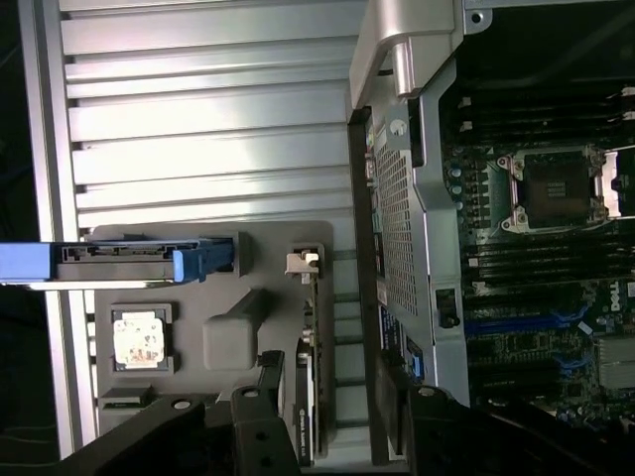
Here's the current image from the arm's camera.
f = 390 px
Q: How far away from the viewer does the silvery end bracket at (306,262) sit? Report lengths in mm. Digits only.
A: 238
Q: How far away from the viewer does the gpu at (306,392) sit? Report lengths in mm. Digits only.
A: 285
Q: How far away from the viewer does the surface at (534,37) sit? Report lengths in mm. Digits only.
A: 243
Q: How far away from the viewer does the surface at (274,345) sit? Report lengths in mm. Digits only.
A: 360
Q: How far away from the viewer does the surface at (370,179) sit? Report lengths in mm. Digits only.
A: 334
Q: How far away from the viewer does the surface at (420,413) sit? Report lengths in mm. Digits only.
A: 96
